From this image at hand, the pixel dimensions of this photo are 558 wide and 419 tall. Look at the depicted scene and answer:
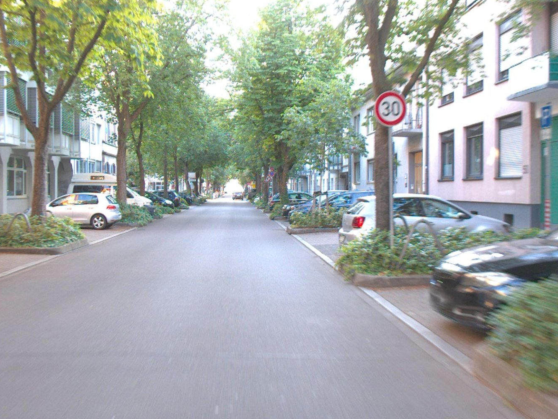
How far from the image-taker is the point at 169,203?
161 feet

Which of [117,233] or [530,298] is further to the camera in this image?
[117,233]

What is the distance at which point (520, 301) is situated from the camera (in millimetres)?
5526

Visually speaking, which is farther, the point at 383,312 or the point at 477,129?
the point at 477,129

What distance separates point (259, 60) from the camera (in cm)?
3688

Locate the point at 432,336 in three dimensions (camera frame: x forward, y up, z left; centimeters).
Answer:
(749, -131, -167)

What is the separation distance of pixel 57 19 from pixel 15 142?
18.5 meters

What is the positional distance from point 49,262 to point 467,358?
1149cm

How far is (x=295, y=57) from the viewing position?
116 ft

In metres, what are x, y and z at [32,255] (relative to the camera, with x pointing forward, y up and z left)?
(16.58, -1.08, 6.13)

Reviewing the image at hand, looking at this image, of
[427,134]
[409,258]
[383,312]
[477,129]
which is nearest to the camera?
[383,312]

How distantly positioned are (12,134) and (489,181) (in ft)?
65.8

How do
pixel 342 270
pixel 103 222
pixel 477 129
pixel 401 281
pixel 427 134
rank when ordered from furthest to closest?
pixel 427 134 > pixel 103 222 > pixel 477 129 > pixel 342 270 > pixel 401 281

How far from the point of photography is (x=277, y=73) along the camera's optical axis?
34914mm

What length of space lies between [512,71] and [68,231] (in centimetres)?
1489

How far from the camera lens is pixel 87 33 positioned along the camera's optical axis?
20178mm

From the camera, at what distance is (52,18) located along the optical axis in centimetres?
1294

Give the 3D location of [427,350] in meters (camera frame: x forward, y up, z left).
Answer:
(6.89, -1.34, -1.49)

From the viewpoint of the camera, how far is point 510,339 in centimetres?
607

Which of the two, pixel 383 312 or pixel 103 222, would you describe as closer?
pixel 383 312

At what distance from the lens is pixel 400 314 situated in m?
8.83

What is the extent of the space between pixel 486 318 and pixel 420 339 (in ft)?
2.49

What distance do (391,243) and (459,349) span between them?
567 cm
